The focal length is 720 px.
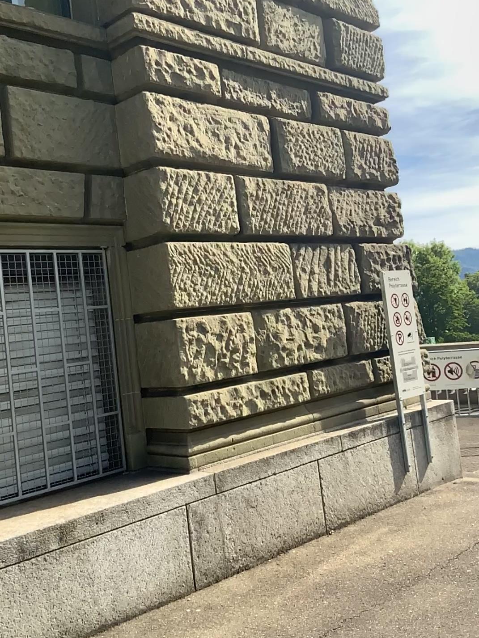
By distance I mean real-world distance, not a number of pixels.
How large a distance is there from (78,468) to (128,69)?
2.68 meters

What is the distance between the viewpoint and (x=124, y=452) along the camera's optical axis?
494 cm

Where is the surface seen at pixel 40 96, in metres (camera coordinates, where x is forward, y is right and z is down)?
(4.43, -1.25, -1.40)

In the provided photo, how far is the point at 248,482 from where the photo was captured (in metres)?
4.74

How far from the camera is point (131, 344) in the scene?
487 cm

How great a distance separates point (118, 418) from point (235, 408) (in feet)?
2.67

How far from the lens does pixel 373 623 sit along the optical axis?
3.64 metres

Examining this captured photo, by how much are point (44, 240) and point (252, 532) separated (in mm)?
2323

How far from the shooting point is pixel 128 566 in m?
4.05

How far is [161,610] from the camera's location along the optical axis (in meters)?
4.05

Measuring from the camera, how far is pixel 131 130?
15.7 feet

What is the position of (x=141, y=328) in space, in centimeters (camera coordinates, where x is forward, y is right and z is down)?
(483, -66, 6)

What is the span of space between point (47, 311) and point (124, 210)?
84 cm

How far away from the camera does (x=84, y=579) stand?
3833mm

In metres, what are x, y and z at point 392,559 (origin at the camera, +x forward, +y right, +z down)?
(4.51, 0.95, 1.48)

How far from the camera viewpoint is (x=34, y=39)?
440 centimetres
